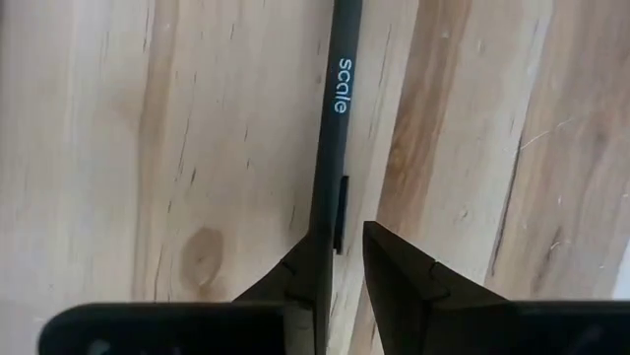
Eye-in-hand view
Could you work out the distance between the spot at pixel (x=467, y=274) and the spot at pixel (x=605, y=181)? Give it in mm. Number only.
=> 60
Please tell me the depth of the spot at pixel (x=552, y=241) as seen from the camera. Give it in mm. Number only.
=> 119
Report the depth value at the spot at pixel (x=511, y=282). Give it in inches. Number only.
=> 4.8
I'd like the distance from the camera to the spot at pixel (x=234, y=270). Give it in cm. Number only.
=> 13.1
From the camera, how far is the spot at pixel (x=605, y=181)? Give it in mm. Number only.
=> 115
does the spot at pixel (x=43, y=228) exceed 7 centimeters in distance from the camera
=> yes
